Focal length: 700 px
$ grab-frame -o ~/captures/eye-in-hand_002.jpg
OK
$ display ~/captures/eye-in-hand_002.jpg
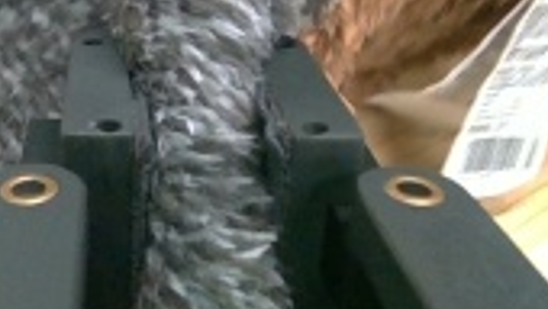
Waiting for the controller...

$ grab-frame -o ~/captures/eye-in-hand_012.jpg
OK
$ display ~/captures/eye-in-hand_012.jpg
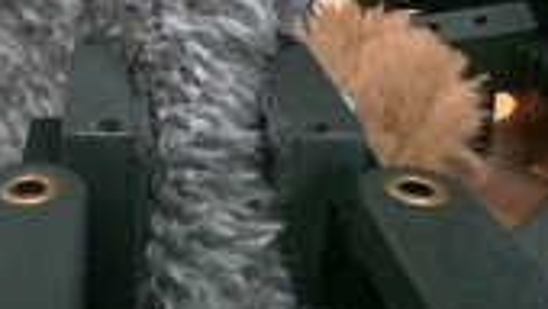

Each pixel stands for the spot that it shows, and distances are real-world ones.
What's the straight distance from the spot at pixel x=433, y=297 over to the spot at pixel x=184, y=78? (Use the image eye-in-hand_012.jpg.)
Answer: The estimated distance from the spot at pixel x=184, y=78 to the spot at pixel x=433, y=297 is 43 millimeters.
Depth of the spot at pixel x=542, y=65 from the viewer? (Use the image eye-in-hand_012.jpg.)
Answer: In camera coordinates, the spot at pixel x=542, y=65 has a depth of 162 millimeters.
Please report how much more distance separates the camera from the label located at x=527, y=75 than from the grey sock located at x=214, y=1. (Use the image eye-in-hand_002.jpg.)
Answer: The depth offset of the label located at x=527, y=75 relative to the grey sock located at x=214, y=1 is 91 millimeters.
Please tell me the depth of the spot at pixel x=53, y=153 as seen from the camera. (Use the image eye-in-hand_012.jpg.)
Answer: The spot at pixel x=53, y=153 is at a depth of 90 millimeters.
